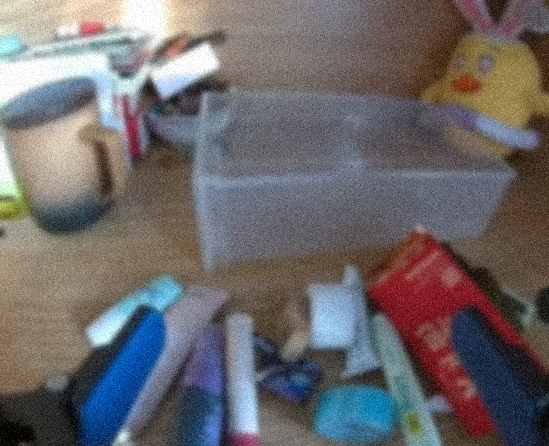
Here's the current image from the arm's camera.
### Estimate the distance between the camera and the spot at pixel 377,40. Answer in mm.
Approximately 407 millimeters.

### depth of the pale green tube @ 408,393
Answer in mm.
Approximately 146 millimeters.

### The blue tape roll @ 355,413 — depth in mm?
Approximately 134 millimeters.

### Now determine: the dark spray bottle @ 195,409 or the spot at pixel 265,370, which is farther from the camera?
The spot at pixel 265,370.

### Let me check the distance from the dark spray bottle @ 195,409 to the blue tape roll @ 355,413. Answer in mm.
Approximately 74 millimeters.

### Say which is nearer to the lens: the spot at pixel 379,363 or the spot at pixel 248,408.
The spot at pixel 248,408.

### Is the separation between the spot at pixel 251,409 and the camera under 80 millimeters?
No.

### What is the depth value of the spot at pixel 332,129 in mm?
Approximately 357 millimeters.

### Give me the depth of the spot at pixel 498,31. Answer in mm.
Approximately 337 millimeters.

